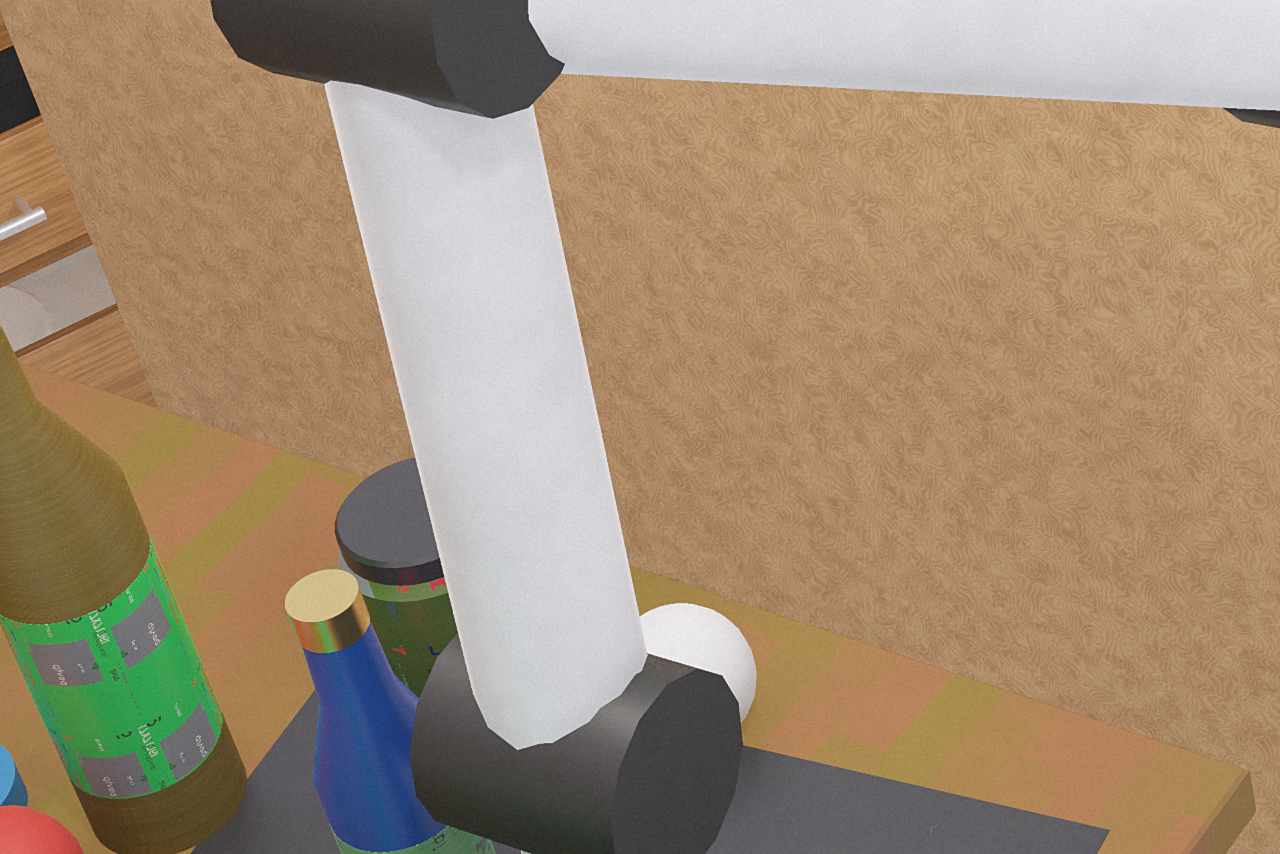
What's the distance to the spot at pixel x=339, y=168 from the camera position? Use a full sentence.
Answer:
In this image, the depth of the spot at pixel x=339, y=168 is roughly 2.35 m.
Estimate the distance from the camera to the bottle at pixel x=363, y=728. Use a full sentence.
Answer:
Seen from the camera, the bottle at pixel x=363, y=728 lies at a depth of 1.48 m.
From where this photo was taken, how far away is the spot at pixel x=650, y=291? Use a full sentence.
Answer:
The spot at pixel x=650, y=291 sits 2.24 m from the camera.
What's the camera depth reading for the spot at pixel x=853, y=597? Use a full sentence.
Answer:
The scene depth at the spot at pixel x=853, y=597 is 2.32 m.
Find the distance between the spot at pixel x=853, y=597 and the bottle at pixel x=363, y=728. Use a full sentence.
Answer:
The Euclidean distance from the spot at pixel x=853, y=597 to the bottle at pixel x=363, y=728 measures 0.87 m.
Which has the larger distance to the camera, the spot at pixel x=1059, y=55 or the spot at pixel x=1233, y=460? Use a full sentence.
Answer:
From the camera's viewpoint, the farther of the spot at pixel x=1059, y=55 and the spot at pixel x=1233, y=460 is the spot at pixel x=1233, y=460.
